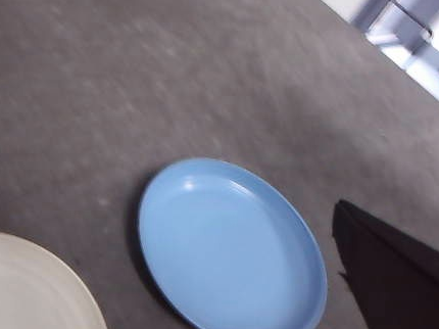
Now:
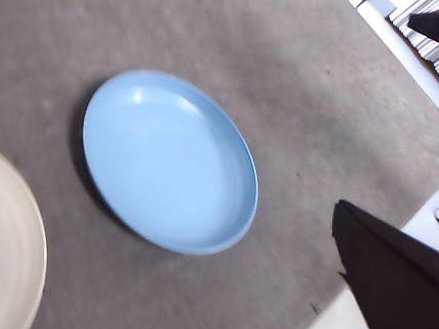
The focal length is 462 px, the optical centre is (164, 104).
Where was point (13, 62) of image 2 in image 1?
[70, 164]
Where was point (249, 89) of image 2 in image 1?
[302, 166]
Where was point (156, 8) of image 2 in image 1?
[200, 95]
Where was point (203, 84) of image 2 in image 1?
[254, 165]
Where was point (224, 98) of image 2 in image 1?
[277, 178]
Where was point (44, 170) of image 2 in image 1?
[104, 269]
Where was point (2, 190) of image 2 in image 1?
[66, 294]
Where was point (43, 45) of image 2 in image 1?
[96, 144]
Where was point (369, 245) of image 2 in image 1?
on the gripper
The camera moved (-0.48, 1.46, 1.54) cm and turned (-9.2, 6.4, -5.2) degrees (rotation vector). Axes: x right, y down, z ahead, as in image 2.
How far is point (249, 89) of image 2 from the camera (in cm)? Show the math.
In image 1: (302, 166)
Lens distortion: small
Without the rotation = (302, 166) rotated by (9.2, -6.4, 5.2) degrees = (244, 100)
Disparity in y = 100 - 89 = 11 px
Pixels from centre = 100 - 104 = -4 px
Depth = (focal length × move down - pixels from centre × move ahead) / disparity = (462 × 1.46 - (-4) × 1.54) / 11 = (674.52 - (-6.16)) / 11 = 680.68 / 11 = 61.9 cm
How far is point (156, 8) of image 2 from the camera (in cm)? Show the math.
In image 1: (200, 95)
Lens distortion: small
Without the rotation = (200, 95) rotated by (9.2, -6.4, 5.2) degrees = (153, 21)
Disparity in y = 21 - 8 = 13 px
Pixels from centre = 21 - 104 = -83 px
Depth = (focal length × move down - pixels from centre × move ahead) / disparity = (462 × 1.46 - (-83) × 1.54) / 13 = (674.52 - (-127.82)) / 13 = 802.34 / 13 = 61.7 cm
